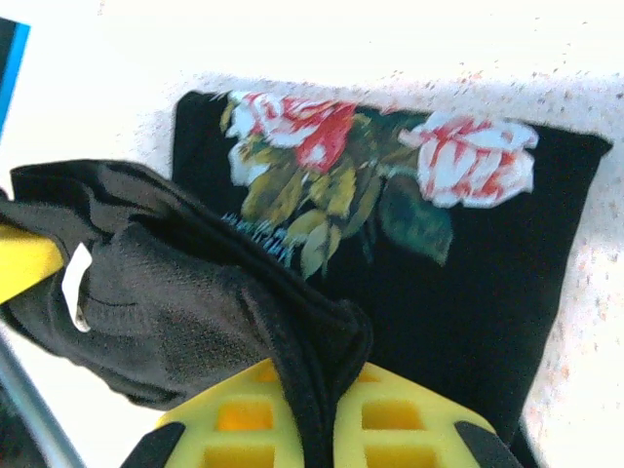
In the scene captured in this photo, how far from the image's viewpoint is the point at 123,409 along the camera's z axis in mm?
315

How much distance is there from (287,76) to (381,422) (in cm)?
24.0

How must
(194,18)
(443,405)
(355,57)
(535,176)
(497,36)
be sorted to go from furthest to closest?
(194,18), (355,57), (497,36), (535,176), (443,405)

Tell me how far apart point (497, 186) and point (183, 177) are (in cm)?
20.0

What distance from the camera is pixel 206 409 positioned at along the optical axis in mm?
67

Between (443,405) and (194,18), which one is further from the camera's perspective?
(194,18)

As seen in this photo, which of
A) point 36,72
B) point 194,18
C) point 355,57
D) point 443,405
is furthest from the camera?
point 36,72

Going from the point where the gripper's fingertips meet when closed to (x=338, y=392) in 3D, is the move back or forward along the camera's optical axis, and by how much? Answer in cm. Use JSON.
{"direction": "back", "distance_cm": 2.0}

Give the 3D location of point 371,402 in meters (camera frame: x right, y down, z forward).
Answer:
(0.011, 0.031, 0.071)

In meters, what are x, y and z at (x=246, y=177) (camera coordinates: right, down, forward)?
(-0.041, -0.036, 0.231)

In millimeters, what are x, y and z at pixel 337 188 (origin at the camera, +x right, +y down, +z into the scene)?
(13, -26, 199)

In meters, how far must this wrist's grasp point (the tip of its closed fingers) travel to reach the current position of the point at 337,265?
0.099

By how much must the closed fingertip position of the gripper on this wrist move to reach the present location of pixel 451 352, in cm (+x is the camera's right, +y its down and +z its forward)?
(5.7, 1.4, 6.7)

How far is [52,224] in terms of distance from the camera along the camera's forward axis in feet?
0.544

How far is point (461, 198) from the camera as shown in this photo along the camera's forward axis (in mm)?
168

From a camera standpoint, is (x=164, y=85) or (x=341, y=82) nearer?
(x=341, y=82)

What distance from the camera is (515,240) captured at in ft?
0.513

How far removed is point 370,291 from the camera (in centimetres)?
17.9

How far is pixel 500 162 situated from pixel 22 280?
21.7 cm

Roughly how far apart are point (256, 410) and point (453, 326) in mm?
114

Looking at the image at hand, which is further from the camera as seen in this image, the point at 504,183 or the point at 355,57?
the point at 355,57

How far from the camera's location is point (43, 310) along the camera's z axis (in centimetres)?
18.3

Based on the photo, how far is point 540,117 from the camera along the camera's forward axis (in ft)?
0.584

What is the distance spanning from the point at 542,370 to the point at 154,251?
0.551ft

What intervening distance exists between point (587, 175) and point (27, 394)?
0.523m

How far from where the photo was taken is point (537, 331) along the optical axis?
0.153m

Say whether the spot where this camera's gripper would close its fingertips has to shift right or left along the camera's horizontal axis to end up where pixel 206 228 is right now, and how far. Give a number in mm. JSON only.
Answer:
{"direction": "left", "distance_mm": 31}
